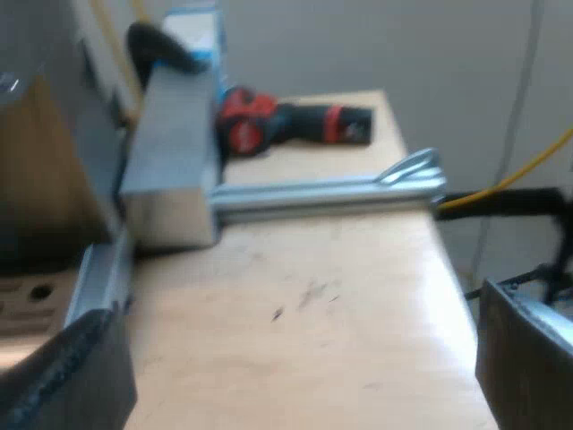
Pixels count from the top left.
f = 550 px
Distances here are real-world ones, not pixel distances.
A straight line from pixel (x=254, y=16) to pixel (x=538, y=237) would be 99.2 centimetres long.
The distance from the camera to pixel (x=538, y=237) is 156.4 centimetres.
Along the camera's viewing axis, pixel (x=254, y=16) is 118.5 centimetres out.
